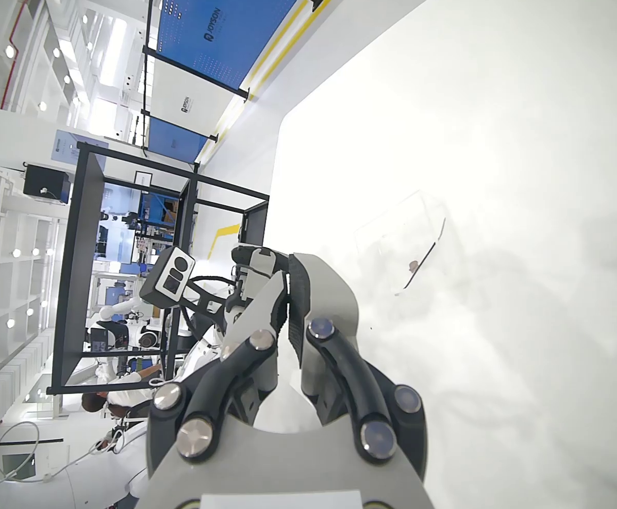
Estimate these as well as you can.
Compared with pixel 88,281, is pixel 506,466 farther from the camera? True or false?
false
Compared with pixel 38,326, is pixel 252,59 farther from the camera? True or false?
false
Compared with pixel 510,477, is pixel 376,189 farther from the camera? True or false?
true
